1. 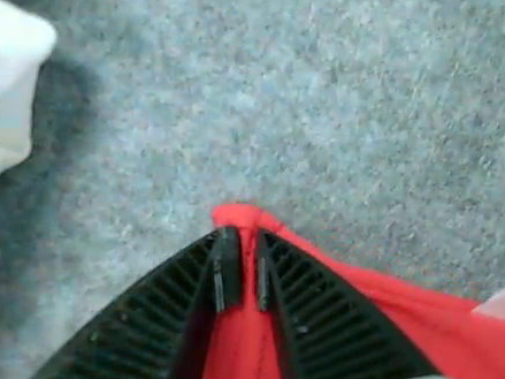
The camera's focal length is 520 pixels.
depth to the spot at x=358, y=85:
13 cm
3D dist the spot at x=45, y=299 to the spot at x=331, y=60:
9 cm
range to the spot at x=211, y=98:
13 cm
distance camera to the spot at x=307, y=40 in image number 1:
13 cm
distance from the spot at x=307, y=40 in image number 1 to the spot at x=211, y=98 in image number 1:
3 cm
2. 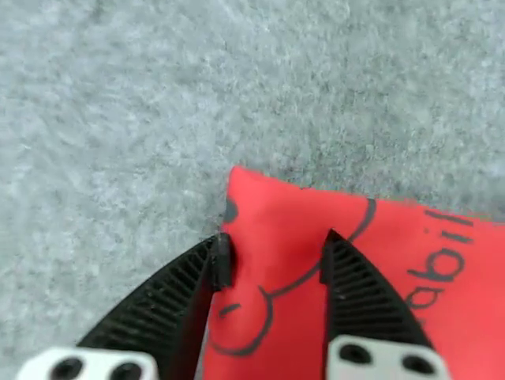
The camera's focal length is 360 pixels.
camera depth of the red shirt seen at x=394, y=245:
13 cm
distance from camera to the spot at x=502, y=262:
14 cm
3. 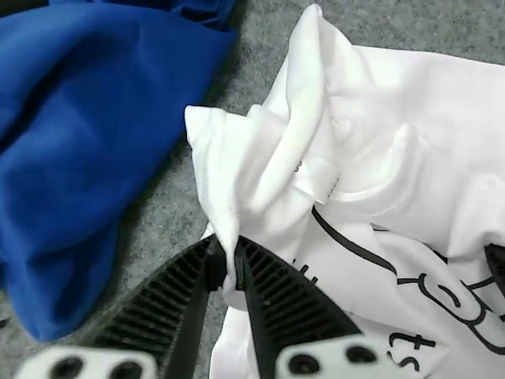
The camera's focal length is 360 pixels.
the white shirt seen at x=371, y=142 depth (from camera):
15 cm
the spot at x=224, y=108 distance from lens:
19 cm
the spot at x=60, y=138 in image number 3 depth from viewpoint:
14 cm
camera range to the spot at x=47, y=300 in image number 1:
13 cm
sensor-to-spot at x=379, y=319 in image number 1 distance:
10 cm
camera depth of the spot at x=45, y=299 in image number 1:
13 cm
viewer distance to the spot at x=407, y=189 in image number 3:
15 cm
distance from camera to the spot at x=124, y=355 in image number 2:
7 cm
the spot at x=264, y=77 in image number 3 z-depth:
19 cm
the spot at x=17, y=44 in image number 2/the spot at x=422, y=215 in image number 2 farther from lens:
the spot at x=422, y=215 in image number 2
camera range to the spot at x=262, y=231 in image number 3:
14 cm
